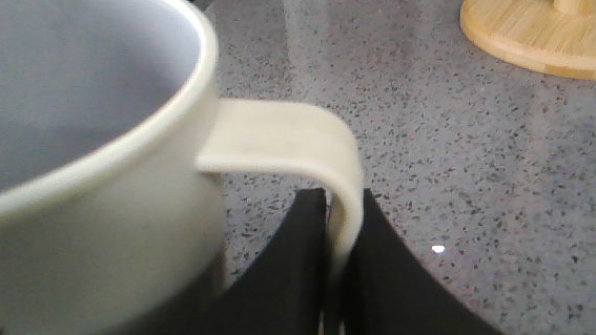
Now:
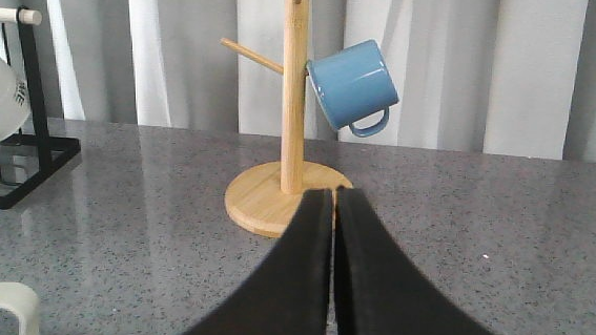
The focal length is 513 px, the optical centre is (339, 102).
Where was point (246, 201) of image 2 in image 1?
[510, 25]
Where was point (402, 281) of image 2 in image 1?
on the gripper
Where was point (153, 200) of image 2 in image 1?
[351, 31]
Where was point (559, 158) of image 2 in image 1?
out of view
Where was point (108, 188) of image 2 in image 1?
[277, 19]
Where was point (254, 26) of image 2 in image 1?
out of view
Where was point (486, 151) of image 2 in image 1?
out of view
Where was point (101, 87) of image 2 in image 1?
out of view
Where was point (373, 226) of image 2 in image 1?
on the gripper
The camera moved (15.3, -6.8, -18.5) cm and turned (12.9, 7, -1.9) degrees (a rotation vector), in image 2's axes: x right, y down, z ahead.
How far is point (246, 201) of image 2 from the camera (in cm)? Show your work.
In image 1: (510, 25)
Lens distortion: small
Corrected for the turn = (510, 25) rotated by (-12.9, -7, 1.9) degrees = (442, 146)
Parallax in x = 442 − 246 = 196 px
Pixels from centre = 442 − 339 = 103 px
Depth = (focal length × move right − pixels from centre × move ahead) ÷ parallax = (513 × 15.3 − 103 × (-18.5)) ÷ 196 = (7848.9 − (-1905.5)) ÷ 196 = 9754.4 ÷ 196 = 49.8 cm
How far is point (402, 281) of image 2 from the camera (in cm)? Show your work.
In image 1: it moves with the camera, so can't triangulate
Depth ≈ 7.7 cm
